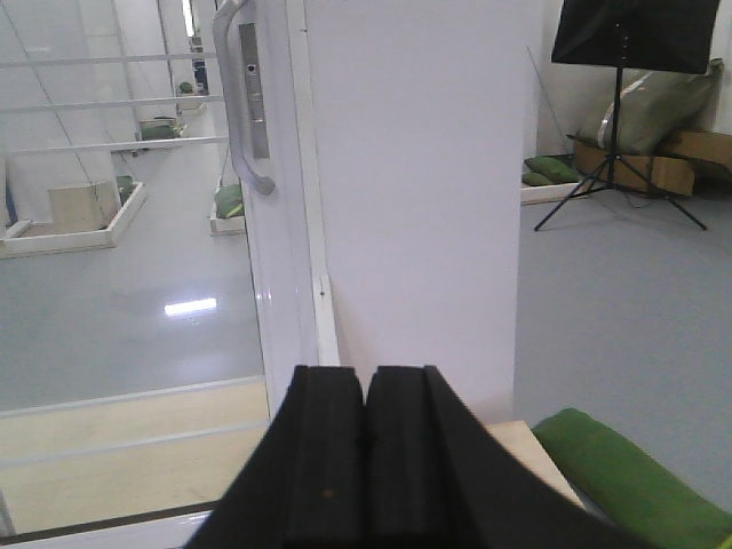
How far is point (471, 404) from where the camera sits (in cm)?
119.4

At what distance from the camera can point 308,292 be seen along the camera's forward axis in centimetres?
106.9

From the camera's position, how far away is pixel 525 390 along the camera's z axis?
168.9cm

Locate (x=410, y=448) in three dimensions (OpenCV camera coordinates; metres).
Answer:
(0.007, 0.030, 0.087)

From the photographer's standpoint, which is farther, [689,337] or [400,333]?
[689,337]

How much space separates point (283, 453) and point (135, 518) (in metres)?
1.292

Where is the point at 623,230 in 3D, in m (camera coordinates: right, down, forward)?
(1.337, -0.125, 2.913)

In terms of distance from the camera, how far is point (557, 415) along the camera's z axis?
56.26 inches

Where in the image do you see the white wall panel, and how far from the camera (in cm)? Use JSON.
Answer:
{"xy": [412, 172], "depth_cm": 102.6}

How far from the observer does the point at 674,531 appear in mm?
1109

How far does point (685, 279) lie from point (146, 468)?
212.0 centimetres

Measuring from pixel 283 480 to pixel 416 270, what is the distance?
1.016 metres

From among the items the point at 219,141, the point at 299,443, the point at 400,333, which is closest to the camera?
the point at 299,443

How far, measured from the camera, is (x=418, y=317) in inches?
44.03

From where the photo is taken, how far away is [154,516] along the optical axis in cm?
117.7

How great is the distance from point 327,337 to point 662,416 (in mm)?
1035

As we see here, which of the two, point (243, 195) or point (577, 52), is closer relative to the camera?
point (243, 195)

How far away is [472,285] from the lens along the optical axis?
1.115 m
